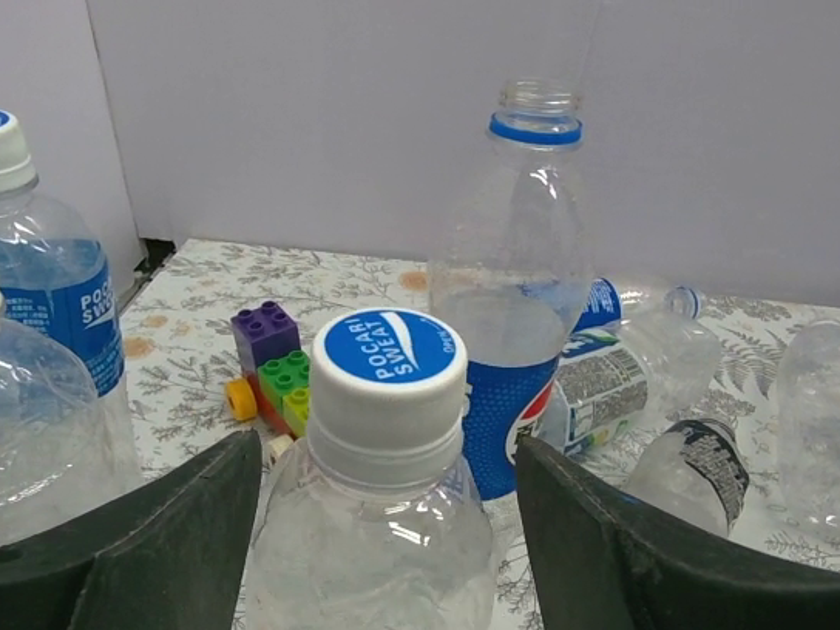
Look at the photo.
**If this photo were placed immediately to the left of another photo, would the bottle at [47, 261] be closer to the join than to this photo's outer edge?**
no

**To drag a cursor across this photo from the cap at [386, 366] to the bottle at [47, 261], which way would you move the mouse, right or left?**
left

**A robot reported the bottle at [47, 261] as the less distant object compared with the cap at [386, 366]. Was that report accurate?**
no

